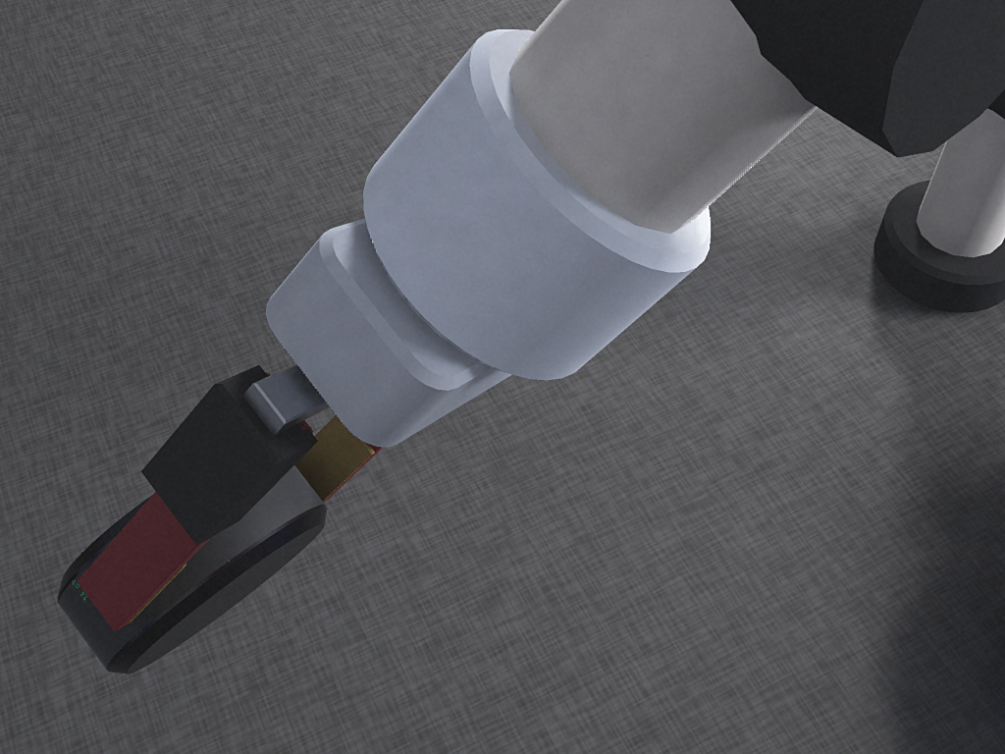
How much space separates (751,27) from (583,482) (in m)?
0.468

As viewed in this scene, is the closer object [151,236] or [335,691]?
[335,691]

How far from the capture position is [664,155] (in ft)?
0.753

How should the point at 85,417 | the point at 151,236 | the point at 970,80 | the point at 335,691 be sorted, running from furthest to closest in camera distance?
the point at 151,236 → the point at 85,417 → the point at 335,691 → the point at 970,80

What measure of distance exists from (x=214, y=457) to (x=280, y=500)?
0.090 meters

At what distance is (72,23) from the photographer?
92.3 cm

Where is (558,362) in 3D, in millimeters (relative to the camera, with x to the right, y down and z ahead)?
(13, -3, 265)

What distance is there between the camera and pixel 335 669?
0.596 meters

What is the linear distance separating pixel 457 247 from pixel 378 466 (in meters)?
0.437

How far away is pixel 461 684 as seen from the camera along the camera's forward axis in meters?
0.590

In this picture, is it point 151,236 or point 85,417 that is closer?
point 85,417

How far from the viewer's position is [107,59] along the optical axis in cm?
89.5

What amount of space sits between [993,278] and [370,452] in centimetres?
48.5

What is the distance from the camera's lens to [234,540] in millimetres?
338

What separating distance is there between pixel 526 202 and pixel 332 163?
2.015 ft

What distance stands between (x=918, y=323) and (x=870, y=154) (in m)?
0.156

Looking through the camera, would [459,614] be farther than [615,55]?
Yes

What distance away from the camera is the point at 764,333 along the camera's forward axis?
725mm

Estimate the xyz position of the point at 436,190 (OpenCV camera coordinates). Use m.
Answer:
(-0.014, -0.040, 0.245)

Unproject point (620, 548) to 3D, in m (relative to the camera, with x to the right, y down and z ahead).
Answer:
(0.066, 0.095, 0.636)

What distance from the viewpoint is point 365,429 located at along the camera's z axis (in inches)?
10.30

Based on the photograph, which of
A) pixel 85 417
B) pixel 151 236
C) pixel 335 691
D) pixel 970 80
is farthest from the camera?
pixel 151 236

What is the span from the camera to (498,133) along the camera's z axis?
233mm
